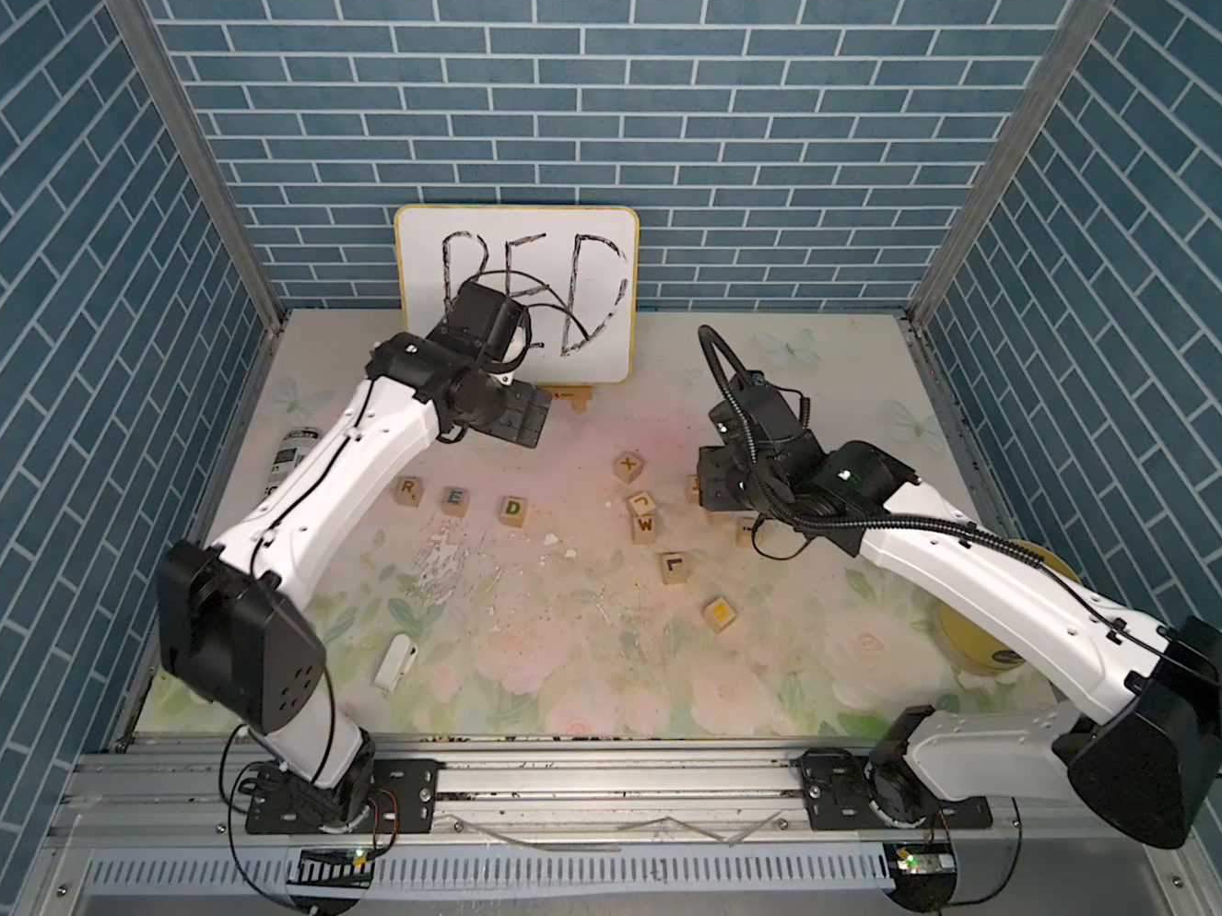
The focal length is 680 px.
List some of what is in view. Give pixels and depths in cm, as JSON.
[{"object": "small white bottle", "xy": [402, 651], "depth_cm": 82.0}, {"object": "wooden block purple L", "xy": [675, 567], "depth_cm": 90.3}, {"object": "wooden block letter X", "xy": [627, 466], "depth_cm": 99.9}, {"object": "wooden block yellow letter", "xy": [720, 612], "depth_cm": 85.9}]
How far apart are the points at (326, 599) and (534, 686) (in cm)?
29.9
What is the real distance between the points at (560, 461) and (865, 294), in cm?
66.5
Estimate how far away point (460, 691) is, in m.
0.826
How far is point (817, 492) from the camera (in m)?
0.540
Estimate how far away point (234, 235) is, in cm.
110.9
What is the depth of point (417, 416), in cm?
53.2
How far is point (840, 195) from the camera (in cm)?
108.6
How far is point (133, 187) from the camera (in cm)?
87.6
